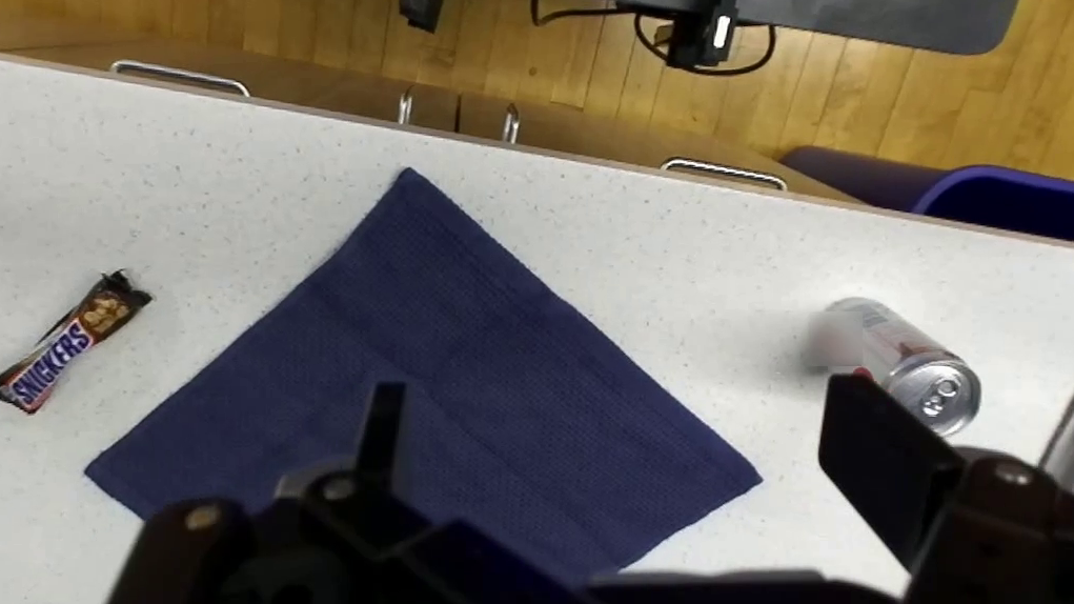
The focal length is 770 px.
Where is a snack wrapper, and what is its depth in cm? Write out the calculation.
Position in the image: (67, 346)
Endpoints: (7, 402), (131, 283)
Apparent size = √((131 - 7)² + (402 - 283)²) = 172 px
Actual size ≈ 11.5 cm
Distance from the camera = focal length × actual size / apparent size = 770 × 11.5 / 172 = 51.5 cm
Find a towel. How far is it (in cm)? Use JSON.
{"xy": [434, 351], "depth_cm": 52.4}
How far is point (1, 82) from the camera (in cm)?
45.9
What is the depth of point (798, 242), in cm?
49.9
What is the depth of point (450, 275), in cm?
50.4
